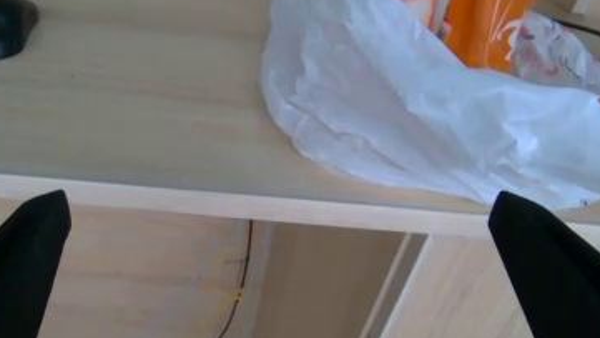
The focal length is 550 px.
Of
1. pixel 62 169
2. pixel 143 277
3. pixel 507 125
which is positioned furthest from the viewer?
pixel 143 277

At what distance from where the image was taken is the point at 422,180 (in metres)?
0.347

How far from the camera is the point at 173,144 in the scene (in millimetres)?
354

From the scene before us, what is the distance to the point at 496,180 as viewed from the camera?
33.3 centimetres

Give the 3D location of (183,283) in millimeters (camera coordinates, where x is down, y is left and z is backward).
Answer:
(220, 217, -1019)

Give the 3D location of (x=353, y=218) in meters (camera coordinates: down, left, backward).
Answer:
(0.031, -0.034, -0.336)

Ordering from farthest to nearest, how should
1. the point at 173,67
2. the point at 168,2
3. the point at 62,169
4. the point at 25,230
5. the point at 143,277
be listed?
1. the point at 143,277
2. the point at 168,2
3. the point at 173,67
4. the point at 62,169
5. the point at 25,230

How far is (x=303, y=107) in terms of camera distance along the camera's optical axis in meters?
0.379

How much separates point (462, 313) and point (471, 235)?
0.089 m

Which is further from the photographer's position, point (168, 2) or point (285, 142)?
point (168, 2)

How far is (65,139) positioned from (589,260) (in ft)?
1.013

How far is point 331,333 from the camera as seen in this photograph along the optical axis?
53.6cm

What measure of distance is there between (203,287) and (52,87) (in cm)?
70.3

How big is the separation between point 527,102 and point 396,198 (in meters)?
0.097

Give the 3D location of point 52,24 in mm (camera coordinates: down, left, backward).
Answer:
(-123, 209, -465)

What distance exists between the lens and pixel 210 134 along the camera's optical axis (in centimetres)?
37.0

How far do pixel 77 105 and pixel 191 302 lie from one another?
0.747 metres

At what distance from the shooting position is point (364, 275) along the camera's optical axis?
458mm

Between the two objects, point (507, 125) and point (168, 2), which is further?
point (168, 2)

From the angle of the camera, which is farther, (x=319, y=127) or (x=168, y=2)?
(x=168, y=2)

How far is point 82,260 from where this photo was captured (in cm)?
96.8

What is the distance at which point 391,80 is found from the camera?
30.9 cm
